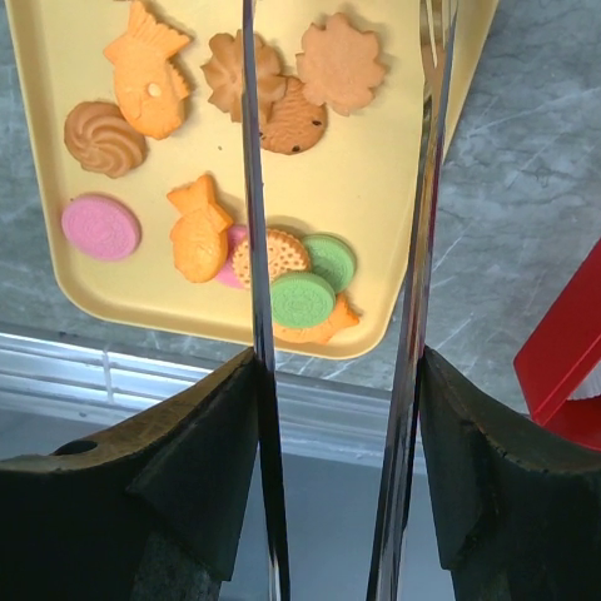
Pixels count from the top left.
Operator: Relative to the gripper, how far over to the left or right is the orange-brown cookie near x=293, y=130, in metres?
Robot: Roughly 0.030 m to the left for the orange-brown cookie near x=293, y=130.
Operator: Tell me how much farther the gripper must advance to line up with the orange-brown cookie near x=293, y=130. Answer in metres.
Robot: Estimated 0.155 m.
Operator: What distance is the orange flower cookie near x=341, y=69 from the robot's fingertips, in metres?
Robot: About 0.157 m.
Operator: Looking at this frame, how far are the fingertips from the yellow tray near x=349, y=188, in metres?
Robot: 0.164 m, roughly.
